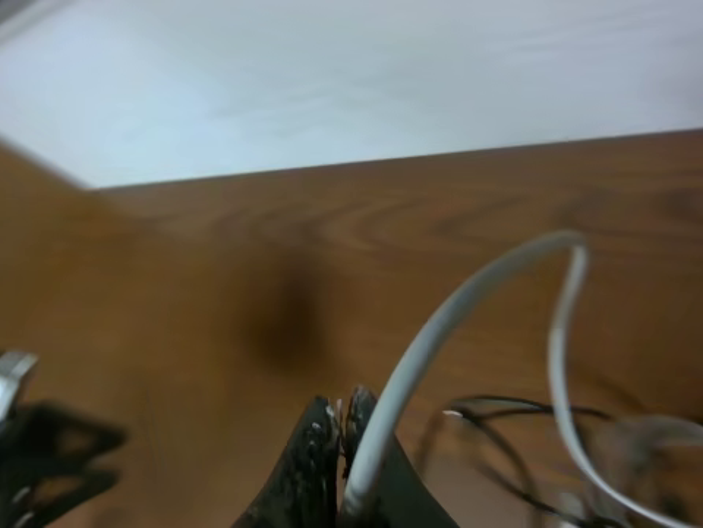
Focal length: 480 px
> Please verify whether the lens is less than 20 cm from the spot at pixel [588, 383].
No
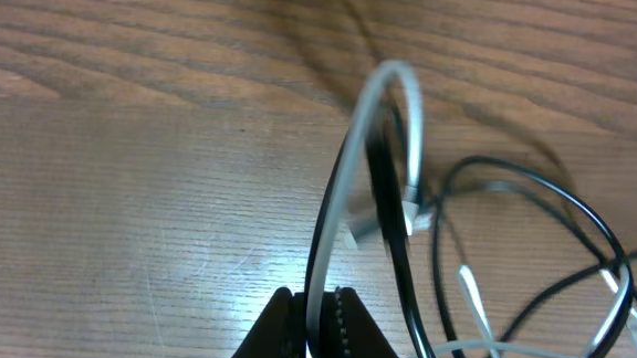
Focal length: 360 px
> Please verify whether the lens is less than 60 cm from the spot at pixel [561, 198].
Yes
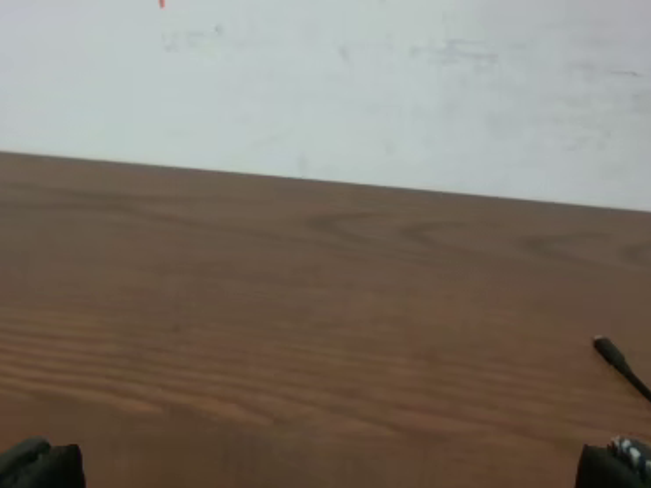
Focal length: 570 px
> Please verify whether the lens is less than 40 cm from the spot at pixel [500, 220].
No
